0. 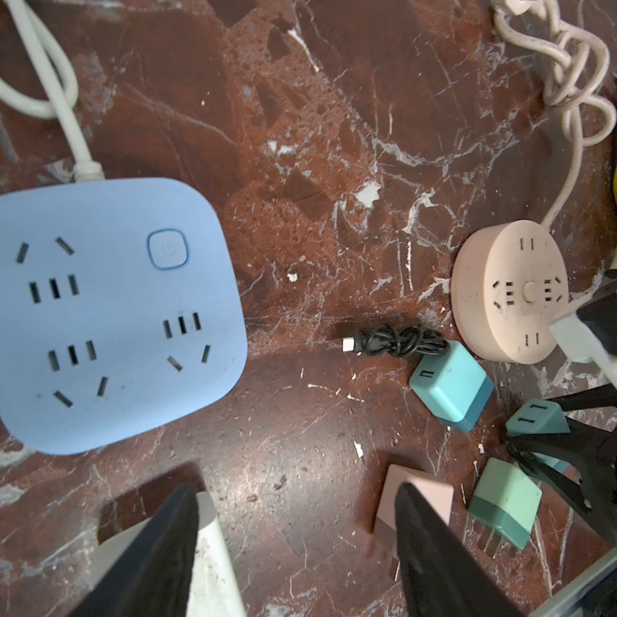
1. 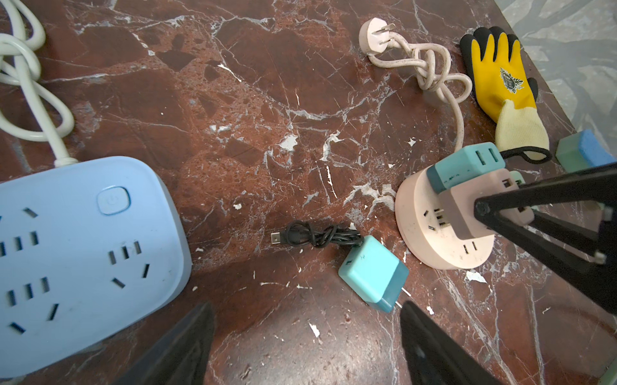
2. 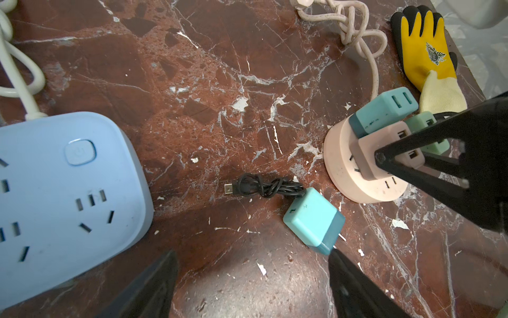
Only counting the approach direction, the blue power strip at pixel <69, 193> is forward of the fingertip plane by 0.028 meters.
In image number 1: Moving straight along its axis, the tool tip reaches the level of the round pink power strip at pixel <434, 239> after 0.097 meters.
